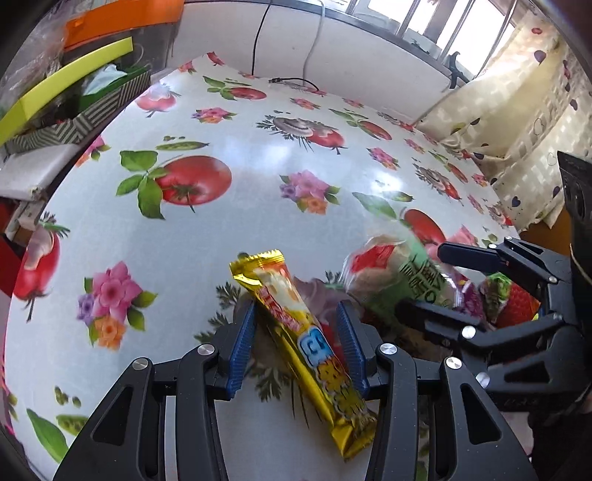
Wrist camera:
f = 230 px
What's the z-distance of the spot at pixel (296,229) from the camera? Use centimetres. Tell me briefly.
Close to 17.3 centimetres.

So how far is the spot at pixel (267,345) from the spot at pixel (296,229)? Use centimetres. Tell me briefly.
Around 8.9 centimetres, point to point.

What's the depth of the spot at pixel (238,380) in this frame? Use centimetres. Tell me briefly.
Somewhere near 7.5 centimetres.

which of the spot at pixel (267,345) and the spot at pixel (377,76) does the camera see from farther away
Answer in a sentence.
The farther one is the spot at pixel (377,76).

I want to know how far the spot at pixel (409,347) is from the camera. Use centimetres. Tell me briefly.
Depth: 12.8 centimetres.

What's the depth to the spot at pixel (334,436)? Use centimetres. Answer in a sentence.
Its depth is about 8.4 centimetres.

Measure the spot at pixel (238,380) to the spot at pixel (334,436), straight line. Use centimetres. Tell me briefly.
Best guess: 6.1 centimetres.

